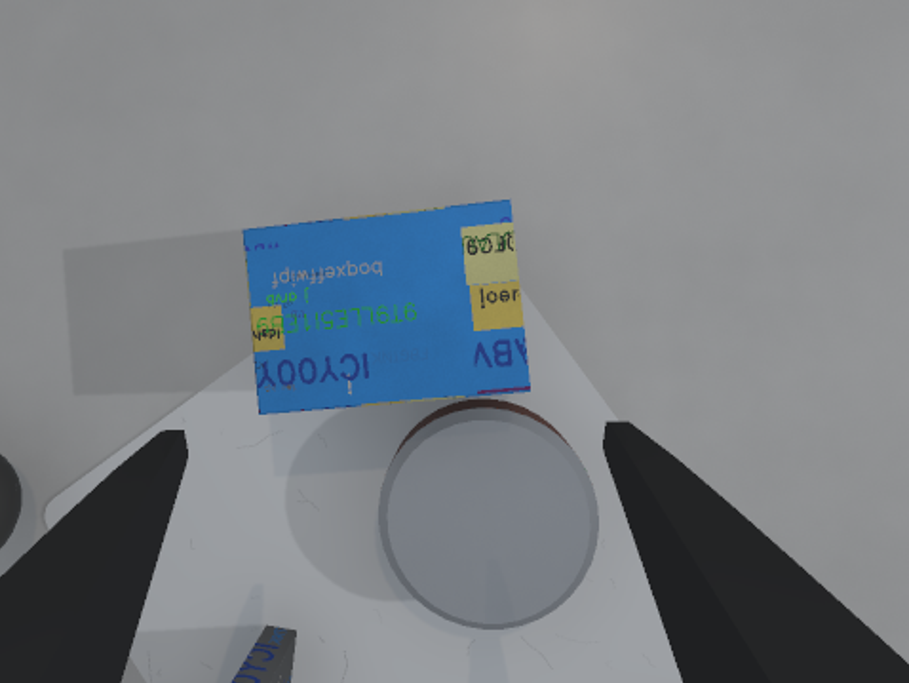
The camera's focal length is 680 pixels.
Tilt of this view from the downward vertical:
3 deg
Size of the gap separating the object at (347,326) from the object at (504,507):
0.010 m
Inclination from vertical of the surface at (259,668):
0 deg
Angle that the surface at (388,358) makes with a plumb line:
90 deg
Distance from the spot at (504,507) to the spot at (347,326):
0.096 m
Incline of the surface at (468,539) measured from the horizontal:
0 deg
